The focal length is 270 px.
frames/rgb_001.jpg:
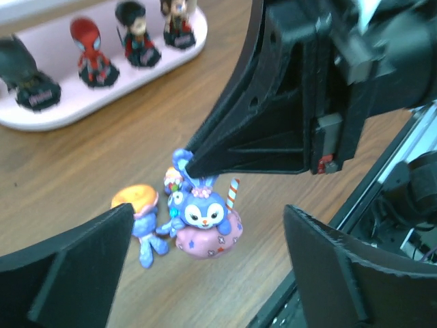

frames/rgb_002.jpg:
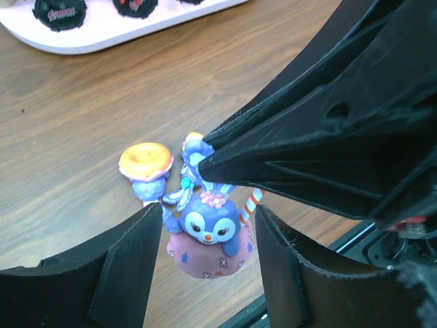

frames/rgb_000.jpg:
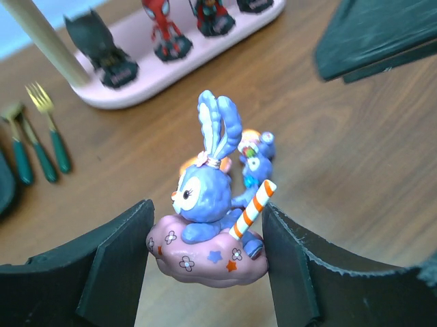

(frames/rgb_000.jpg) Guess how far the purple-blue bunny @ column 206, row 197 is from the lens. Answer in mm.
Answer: ~111 mm
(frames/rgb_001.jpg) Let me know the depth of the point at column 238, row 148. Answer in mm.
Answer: ~165 mm
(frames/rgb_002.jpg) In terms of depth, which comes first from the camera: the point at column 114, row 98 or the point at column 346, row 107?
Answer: the point at column 346, row 107
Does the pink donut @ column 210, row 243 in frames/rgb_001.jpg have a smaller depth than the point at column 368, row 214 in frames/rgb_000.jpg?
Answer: yes
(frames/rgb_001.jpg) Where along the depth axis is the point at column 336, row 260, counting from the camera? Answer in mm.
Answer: ~82 mm
